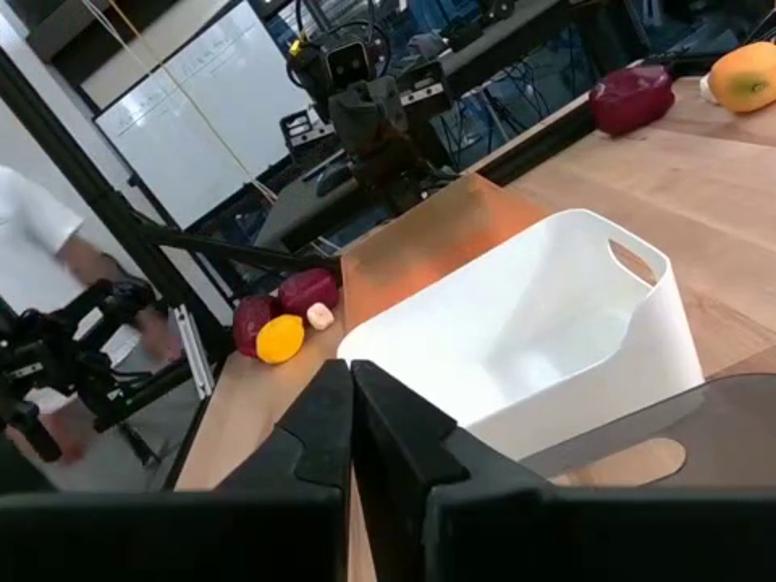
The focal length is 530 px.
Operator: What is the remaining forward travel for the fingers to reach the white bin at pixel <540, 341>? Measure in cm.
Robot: 26 cm.
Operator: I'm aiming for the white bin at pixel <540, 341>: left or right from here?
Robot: Right.
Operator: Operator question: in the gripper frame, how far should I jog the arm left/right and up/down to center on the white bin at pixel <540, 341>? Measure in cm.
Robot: Right: 16 cm; down: 12 cm.
